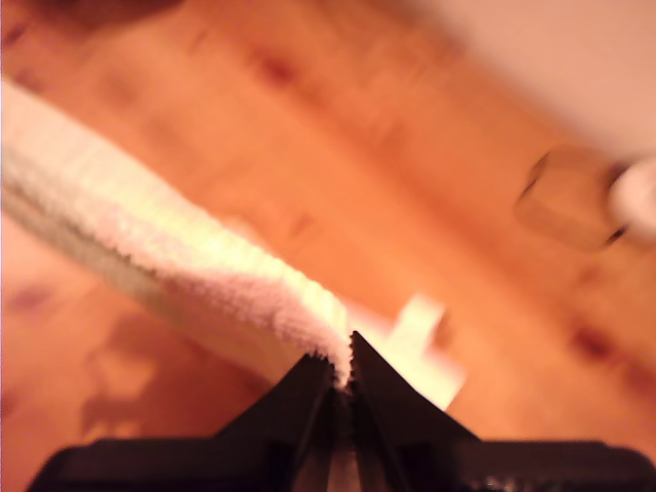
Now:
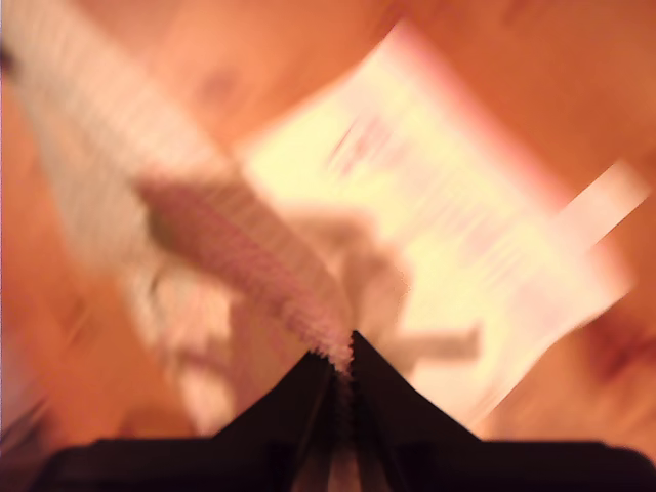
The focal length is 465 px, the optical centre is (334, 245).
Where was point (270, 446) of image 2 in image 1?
on the gripper
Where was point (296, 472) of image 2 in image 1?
on the gripper
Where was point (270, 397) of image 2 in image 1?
on the gripper
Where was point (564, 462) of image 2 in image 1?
on the gripper
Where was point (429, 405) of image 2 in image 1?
on the gripper
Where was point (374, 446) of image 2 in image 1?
on the gripper
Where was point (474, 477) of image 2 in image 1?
on the gripper
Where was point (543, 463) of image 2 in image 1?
on the gripper
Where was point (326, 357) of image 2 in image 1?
on the gripper
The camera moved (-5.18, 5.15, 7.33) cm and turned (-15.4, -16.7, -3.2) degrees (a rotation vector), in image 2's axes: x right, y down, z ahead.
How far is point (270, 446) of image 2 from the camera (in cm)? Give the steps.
In image 1: it moves with the camera, so can't triangulate
Estimated depth ≈ 6.2 cm
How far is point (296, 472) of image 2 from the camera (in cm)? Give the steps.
In image 1: it moves with the camera, so can't triangulate
Estimated depth ≈ 7.4 cm
